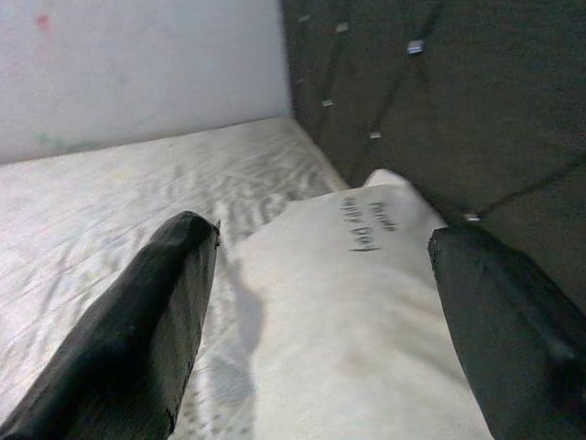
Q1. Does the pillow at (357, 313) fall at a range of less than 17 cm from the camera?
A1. no

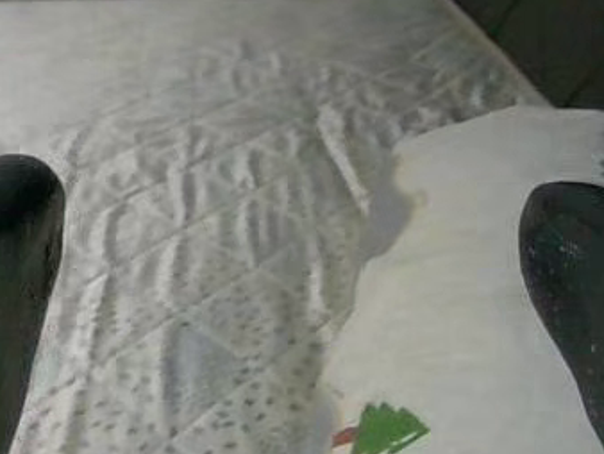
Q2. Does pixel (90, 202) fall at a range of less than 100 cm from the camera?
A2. yes

